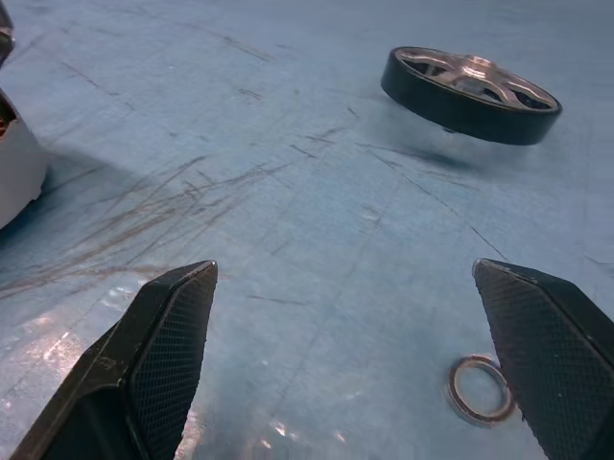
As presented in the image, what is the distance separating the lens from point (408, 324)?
133 millimetres

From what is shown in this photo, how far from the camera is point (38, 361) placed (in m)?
0.116

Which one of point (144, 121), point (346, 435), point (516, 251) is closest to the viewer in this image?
point (346, 435)

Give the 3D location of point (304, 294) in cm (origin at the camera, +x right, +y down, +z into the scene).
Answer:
(0.0, 2.3, 13.9)

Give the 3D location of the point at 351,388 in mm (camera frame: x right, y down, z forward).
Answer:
(15, 49, 118)

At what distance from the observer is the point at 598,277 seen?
149mm

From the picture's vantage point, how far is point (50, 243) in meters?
0.145

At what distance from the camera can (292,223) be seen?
159 mm

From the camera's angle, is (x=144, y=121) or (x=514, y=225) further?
(x=144, y=121)

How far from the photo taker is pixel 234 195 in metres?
0.167

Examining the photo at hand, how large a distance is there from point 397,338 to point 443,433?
3.1 centimetres

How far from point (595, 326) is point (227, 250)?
115mm

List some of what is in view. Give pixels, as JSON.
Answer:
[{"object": "small metal ring", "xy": [476, 390]}]

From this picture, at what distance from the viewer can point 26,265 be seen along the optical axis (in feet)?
0.451

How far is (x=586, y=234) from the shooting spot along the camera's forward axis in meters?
0.163

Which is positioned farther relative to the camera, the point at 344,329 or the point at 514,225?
the point at 514,225

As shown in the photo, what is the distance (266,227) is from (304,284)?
0.030 metres

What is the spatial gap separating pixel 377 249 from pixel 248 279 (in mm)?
53
